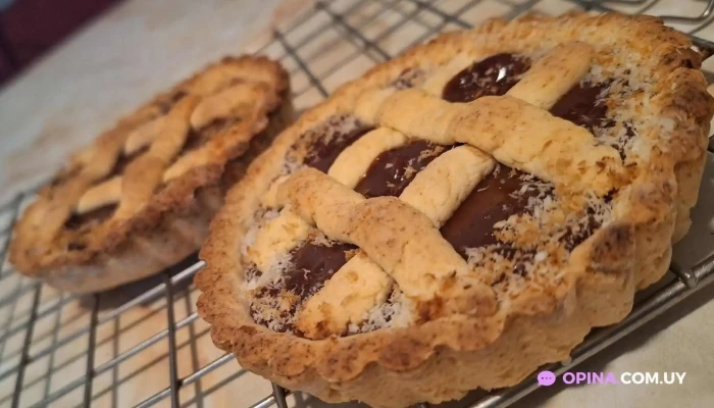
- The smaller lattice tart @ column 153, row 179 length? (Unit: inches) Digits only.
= 4.5
